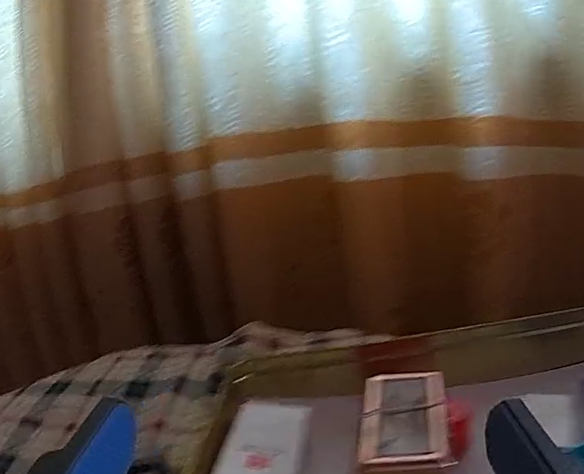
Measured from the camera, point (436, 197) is 53.5cm away.
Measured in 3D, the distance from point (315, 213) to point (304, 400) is 32.3cm.
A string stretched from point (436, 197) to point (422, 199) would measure 1.7cm.
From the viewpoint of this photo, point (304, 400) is 31.0cm away.
